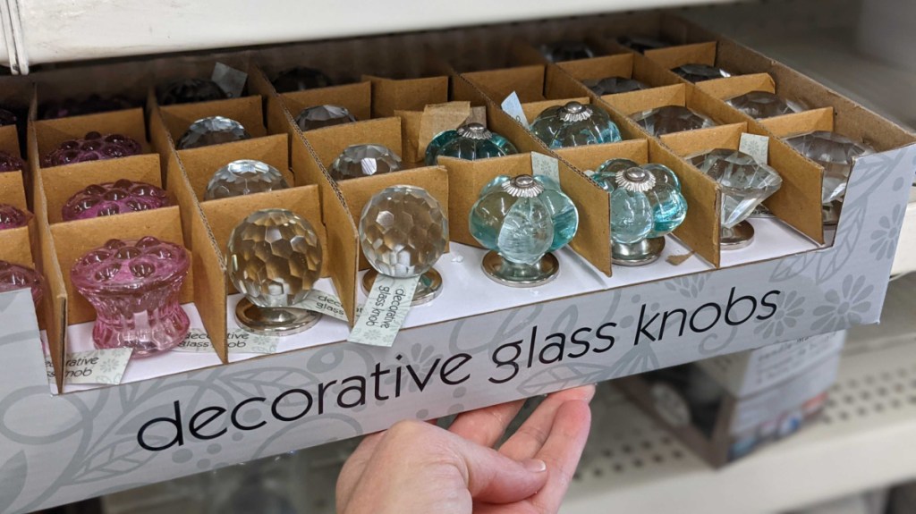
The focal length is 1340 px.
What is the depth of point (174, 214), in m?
0.46
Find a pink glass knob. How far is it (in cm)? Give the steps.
Position in the image: (135, 293)
Edge pixels: (111, 240), (160, 350)
Span in the image = √((160 − 111)² + (350 − 240)²) = 120 px
Real span ≈ 3.9 cm
Depth = focal length × real span / span in the image = 1340 × 3.9 / 120 = 43.5 cm
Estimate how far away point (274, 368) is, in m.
0.43
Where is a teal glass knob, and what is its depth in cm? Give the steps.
Position in the image: (522, 229)
Edge pixels: (516, 285), (530, 174)
Span in the image = √((530 − 516)² + (285 − 174)²) = 112 px
Real span ≈ 3.9 cm
Depth = focal length × real span / span in the image = 1340 × 3.9 / 112 = 46.7 cm
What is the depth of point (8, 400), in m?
0.41
